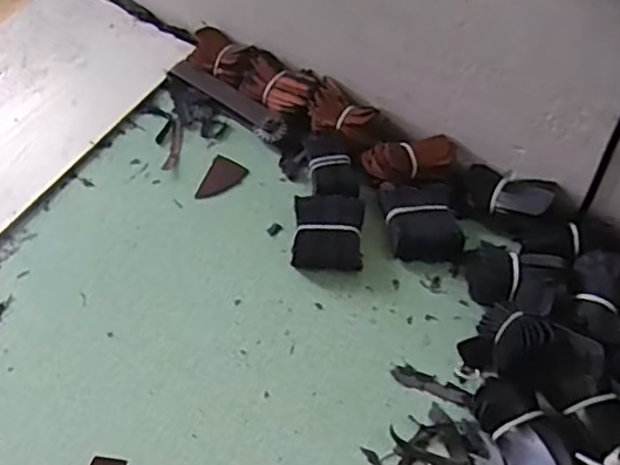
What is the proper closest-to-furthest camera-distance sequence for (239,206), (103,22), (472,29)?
(472,29) → (239,206) → (103,22)

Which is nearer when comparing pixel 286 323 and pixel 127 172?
pixel 286 323

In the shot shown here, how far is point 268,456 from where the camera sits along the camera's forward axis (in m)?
0.512

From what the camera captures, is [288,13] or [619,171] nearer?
[619,171]

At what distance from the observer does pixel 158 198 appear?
64.1cm

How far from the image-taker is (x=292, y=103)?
26.30 inches

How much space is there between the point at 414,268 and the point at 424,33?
0.197 meters

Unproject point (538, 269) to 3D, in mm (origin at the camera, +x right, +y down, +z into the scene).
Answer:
(183, 30, 550)

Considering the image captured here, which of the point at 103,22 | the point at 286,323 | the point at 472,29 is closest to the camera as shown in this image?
the point at 472,29

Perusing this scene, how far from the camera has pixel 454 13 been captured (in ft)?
1.684

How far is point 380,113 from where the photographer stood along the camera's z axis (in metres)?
0.642

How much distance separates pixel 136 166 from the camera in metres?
0.661

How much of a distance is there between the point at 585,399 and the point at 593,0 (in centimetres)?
27.6

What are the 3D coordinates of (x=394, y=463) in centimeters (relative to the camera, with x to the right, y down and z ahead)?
(6.2, 17.1, 50.3)

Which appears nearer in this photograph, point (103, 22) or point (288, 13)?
point (288, 13)

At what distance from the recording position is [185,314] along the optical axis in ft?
1.897

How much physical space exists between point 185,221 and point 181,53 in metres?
0.217

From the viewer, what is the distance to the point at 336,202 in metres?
0.613

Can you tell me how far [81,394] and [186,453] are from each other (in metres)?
0.101

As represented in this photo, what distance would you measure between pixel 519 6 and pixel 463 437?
31.4cm

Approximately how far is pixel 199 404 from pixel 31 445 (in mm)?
132

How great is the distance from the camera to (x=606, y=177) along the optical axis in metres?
0.551

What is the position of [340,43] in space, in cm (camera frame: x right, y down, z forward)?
(2.7, -17.2, 62.1)
